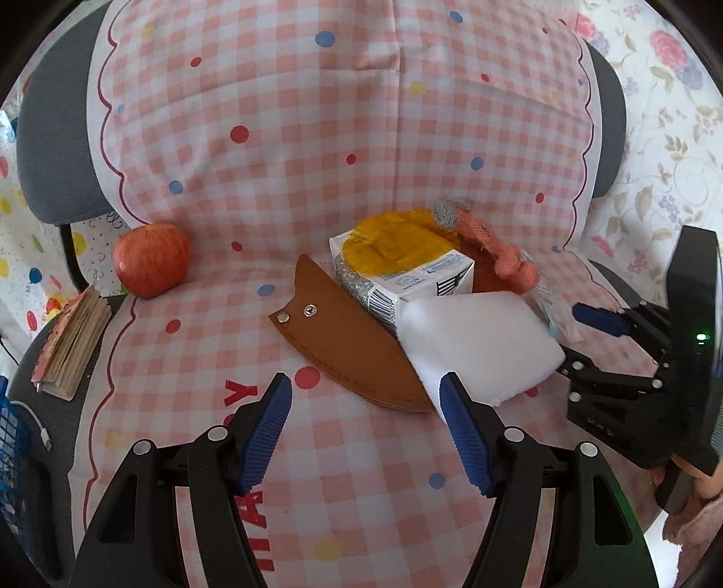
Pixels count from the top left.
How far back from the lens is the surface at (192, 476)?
0.053 m.
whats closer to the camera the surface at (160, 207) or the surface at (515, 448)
The surface at (515, 448).
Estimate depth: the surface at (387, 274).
0.187 m.
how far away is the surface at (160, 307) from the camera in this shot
0.196 m.
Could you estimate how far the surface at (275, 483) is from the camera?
0.113 m.
